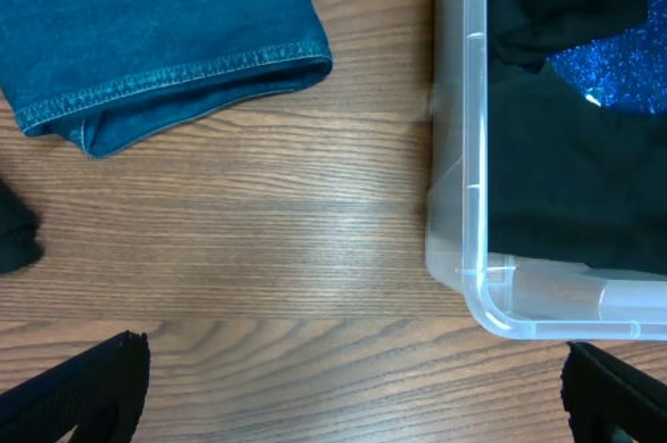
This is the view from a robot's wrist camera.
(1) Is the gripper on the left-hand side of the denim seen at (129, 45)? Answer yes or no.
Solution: No
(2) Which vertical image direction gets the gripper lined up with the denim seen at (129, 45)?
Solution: up
